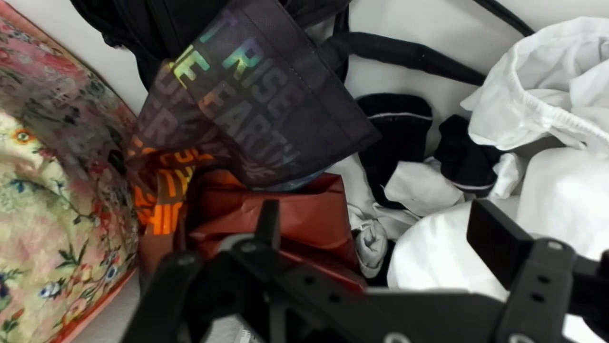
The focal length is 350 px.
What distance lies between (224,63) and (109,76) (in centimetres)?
27.2

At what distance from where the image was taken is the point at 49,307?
0.296 m

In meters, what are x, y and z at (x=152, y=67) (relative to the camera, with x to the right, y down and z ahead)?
(-0.166, -0.111, 0.373)

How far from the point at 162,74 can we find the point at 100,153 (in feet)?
0.505

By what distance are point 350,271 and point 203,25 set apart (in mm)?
301

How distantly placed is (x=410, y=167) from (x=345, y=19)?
17.0 centimetres

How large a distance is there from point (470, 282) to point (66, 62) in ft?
1.705

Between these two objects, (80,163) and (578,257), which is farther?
(80,163)

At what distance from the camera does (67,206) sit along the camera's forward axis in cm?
29.8

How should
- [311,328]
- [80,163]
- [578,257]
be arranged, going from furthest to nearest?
1. [80,163]
2. [578,257]
3. [311,328]

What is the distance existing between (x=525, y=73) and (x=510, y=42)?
0.048 meters

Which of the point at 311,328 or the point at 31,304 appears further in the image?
the point at 31,304

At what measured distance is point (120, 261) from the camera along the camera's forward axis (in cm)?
38.4

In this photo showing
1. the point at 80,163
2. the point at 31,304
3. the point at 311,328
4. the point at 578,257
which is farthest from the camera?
the point at 80,163

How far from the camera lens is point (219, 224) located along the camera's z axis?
0.398 meters

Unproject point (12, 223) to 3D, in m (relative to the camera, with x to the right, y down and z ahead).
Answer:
(-0.216, 0.037, 0.256)

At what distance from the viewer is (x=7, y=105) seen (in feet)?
0.961

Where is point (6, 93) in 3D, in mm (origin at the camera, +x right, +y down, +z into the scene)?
(-265, -70, 308)

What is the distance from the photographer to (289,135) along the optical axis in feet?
1.028

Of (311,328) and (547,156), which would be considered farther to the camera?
(547,156)

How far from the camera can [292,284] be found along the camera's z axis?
0.294 ft

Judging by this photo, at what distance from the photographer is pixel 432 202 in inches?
15.89

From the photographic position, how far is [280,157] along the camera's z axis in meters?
0.332
